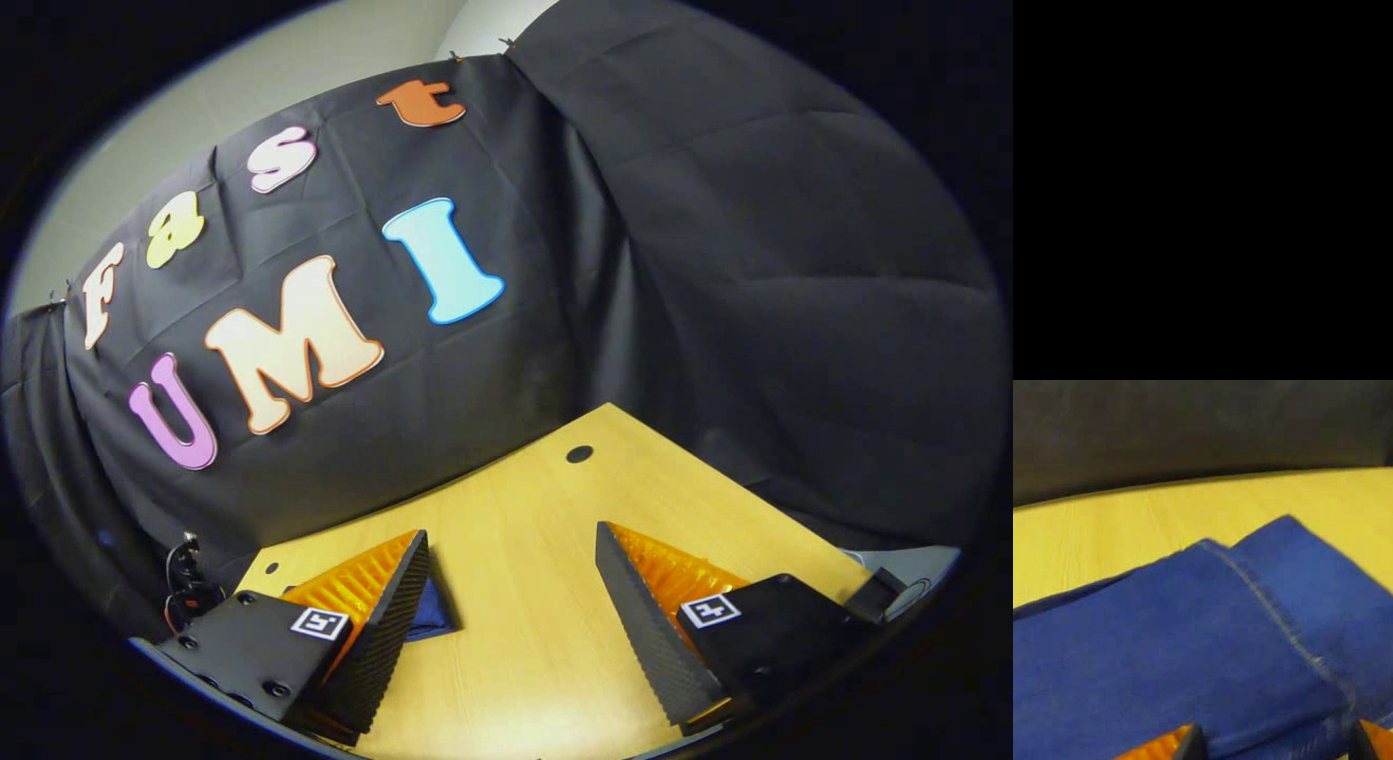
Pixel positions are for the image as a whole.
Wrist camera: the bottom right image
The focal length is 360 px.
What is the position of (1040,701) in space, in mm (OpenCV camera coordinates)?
(-112, 94, 204)

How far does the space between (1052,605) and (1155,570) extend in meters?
0.096

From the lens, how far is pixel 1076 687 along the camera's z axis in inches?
8.42

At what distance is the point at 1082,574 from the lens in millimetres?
339

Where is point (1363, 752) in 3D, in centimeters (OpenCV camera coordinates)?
(5.6, 7.7, 10.6)

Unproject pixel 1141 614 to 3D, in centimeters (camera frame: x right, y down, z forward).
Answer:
(-4.8, 3.8, 26.9)

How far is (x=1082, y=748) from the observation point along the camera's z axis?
17.4cm

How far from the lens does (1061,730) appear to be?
0.185 meters

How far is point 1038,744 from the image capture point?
175 mm

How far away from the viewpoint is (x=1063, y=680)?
21.9cm

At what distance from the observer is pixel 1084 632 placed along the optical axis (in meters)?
0.256

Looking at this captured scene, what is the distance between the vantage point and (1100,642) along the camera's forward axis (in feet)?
0.808

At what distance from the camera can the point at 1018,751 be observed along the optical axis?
17.0 cm
